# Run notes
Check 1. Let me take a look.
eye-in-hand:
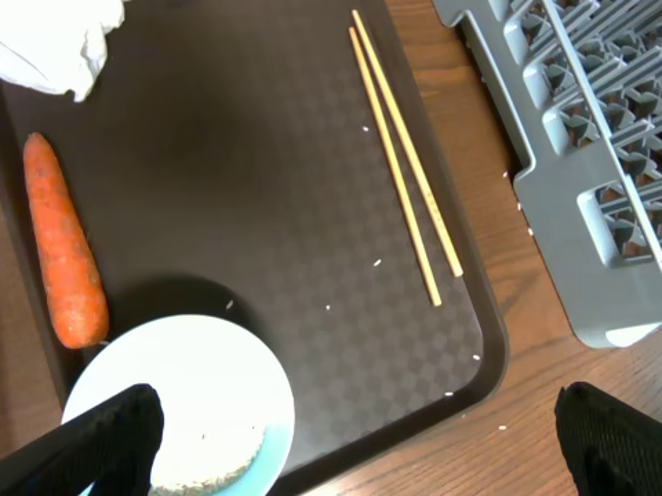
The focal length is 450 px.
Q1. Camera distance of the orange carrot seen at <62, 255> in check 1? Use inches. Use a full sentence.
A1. By my estimate, the orange carrot seen at <62, 255> in check 1 is 10 inches from the camera.

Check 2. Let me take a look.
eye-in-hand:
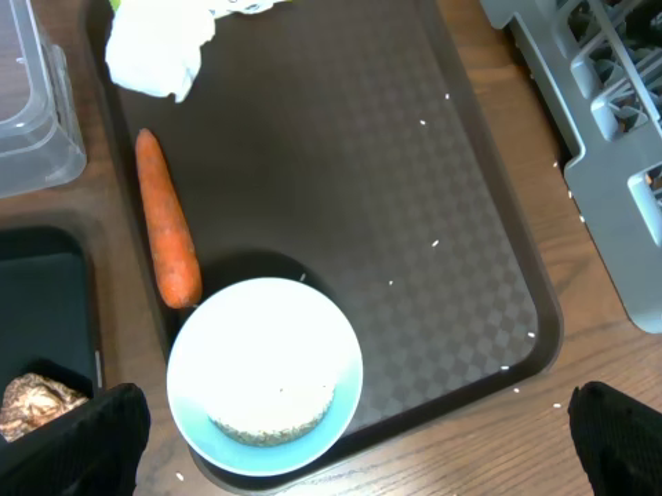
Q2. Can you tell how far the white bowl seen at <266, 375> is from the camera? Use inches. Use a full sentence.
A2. The depth at the white bowl seen at <266, 375> is 12 inches.

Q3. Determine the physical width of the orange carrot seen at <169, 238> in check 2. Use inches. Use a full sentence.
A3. The true width of the orange carrot seen at <169, 238> in check 2 is 1 inch.

